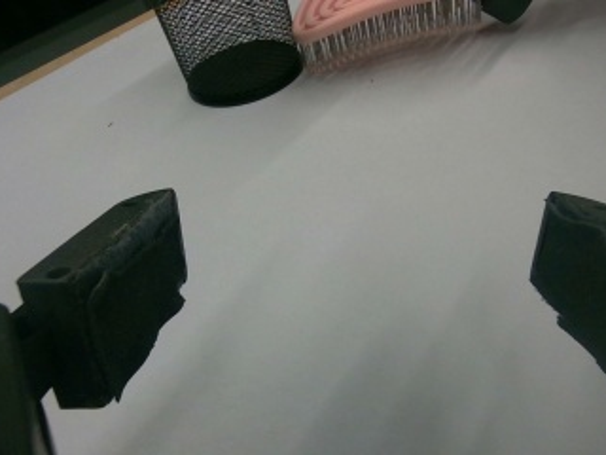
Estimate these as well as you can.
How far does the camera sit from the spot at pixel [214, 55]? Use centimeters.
Approximately 25.3cm.
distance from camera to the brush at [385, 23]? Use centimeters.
Approximately 26.1cm.
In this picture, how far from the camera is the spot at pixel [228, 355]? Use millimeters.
Approximately 149mm.
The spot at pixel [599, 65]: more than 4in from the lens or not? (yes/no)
Yes.
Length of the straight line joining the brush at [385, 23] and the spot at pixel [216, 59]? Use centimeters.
Approximately 11.0cm.
